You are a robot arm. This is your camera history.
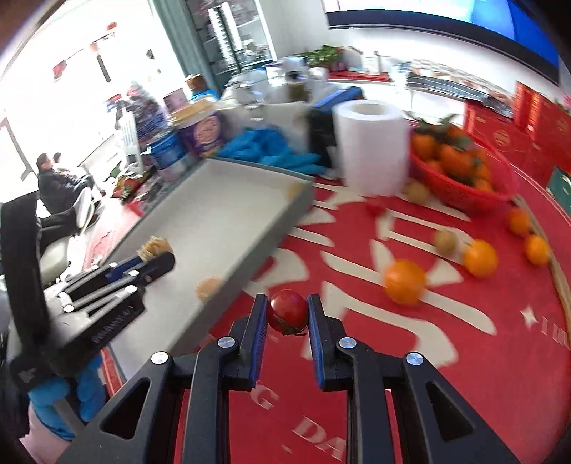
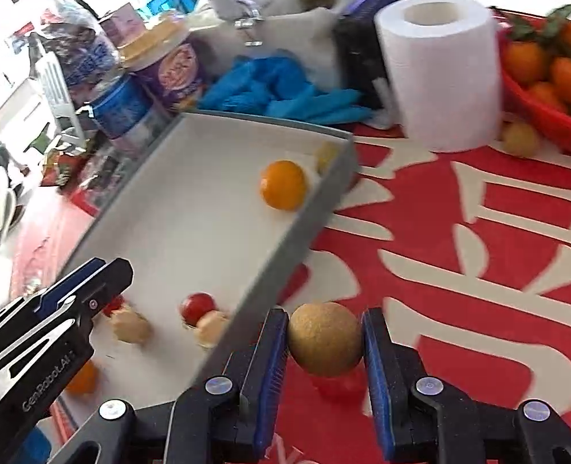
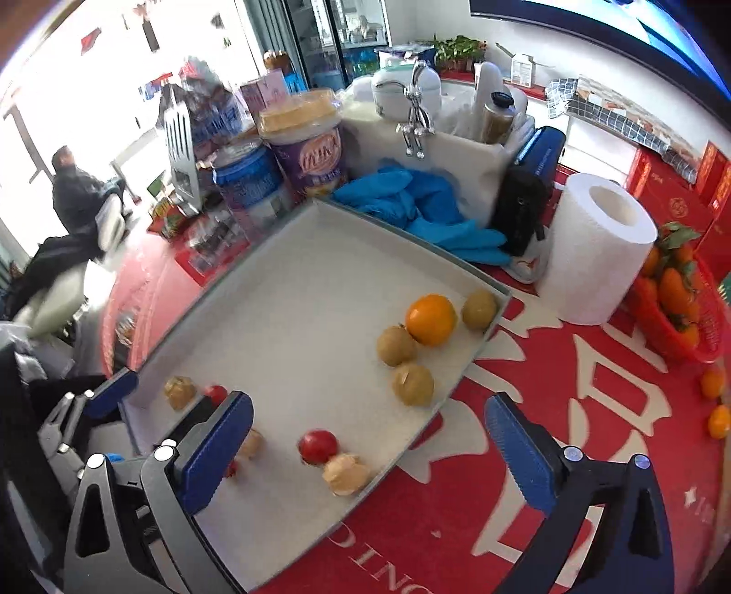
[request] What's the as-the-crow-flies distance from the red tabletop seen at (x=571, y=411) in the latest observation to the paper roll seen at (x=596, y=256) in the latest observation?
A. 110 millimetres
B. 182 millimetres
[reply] A
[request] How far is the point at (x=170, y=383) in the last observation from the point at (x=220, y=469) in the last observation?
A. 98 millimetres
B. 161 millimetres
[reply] B
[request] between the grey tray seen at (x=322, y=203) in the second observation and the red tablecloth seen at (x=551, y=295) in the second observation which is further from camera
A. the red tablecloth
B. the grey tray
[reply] B
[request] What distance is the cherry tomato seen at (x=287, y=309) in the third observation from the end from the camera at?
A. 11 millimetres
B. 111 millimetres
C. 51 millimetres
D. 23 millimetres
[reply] B
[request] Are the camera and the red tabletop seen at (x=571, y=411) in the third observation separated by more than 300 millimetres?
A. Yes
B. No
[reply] B
